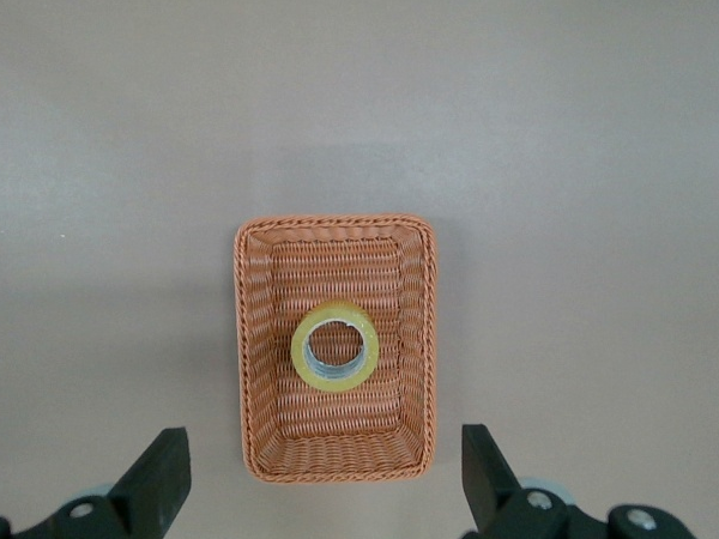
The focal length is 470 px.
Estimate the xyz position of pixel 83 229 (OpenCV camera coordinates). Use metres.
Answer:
(-0.362, -0.053, 0.601)

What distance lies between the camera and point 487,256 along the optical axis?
2.034 ft

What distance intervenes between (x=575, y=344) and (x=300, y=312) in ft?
1.247

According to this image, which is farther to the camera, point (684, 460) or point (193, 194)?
point (684, 460)

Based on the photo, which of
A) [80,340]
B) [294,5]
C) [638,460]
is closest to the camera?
[294,5]

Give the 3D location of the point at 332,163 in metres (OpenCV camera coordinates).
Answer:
(-0.035, -0.137, 0.599)

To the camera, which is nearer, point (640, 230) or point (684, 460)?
point (640, 230)

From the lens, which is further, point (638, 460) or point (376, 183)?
point (638, 460)

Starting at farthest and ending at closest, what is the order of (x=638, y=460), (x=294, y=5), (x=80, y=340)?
(x=638, y=460), (x=80, y=340), (x=294, y=5)

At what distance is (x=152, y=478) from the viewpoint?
12.2cm

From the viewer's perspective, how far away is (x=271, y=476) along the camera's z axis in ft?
1.985

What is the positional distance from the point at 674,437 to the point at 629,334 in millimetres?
168

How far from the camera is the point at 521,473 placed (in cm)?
66.0

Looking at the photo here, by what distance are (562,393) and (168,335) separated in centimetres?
54.7

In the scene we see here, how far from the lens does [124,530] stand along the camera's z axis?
0.095m

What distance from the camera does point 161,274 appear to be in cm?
61.2

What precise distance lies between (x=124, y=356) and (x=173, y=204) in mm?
218

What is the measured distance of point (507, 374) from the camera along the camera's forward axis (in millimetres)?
641

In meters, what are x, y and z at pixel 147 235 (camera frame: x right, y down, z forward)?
(-0.278, -0.045, 0.605)

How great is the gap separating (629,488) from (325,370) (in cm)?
47.2

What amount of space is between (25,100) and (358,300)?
49.7cm

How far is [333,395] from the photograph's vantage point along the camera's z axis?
25.43 inches

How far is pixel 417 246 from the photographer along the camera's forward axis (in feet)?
1.877
